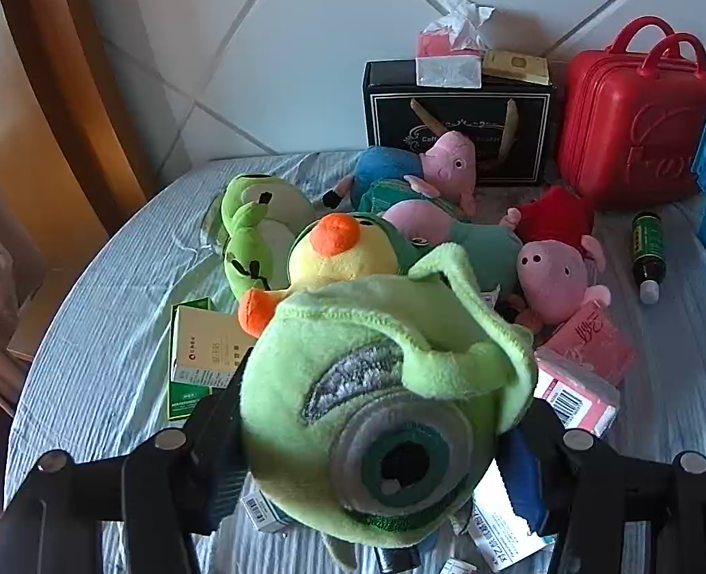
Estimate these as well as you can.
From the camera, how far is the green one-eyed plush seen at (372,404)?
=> 0.077 metres
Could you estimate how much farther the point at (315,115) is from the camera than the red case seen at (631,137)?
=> 0.273 metres
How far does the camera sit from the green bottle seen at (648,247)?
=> 0.458 metres
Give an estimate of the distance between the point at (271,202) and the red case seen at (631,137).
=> 0.484 metres
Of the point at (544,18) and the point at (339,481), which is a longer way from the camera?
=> the point at (544,18)
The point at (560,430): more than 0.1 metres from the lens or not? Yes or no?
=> no
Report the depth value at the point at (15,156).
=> 0.650 metres
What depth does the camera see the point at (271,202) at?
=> 0.506 metres
